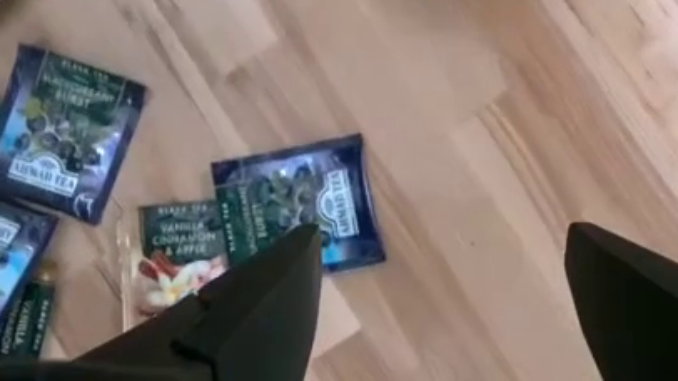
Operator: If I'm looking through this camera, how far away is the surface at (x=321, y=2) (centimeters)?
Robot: 27 centimeters
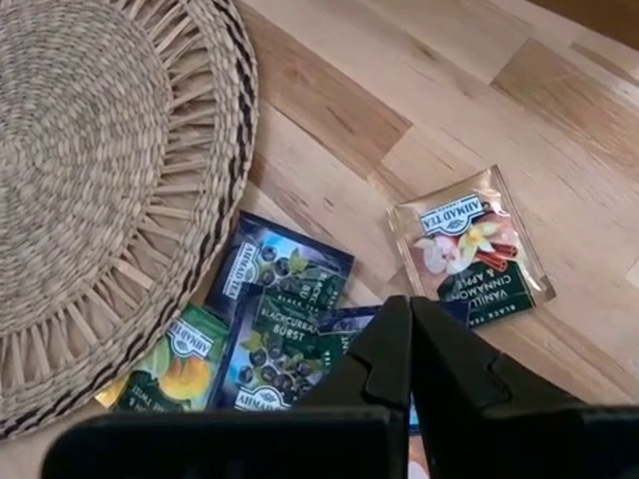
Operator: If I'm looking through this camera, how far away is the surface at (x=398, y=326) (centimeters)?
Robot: 8 centimeters
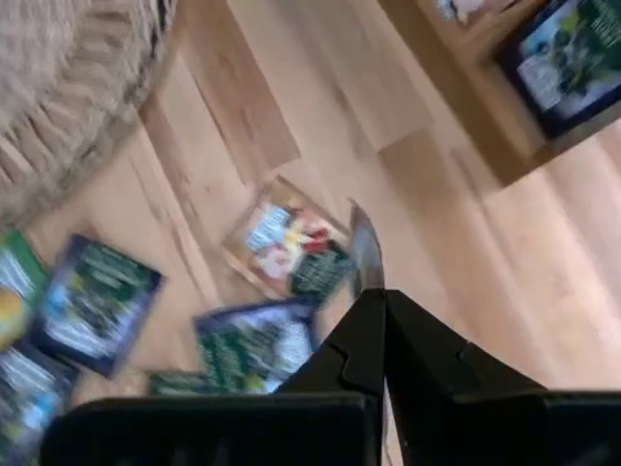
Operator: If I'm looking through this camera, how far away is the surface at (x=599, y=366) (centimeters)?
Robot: 24 centimeters
